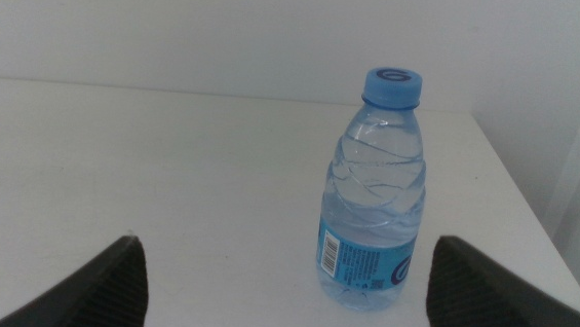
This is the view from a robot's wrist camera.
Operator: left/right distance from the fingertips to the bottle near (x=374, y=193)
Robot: Right by 5.7 cm
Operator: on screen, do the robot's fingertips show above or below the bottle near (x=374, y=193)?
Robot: Below
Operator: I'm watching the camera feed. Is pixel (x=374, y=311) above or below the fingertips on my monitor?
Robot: Below
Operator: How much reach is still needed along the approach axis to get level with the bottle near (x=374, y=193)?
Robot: 14.3 cm
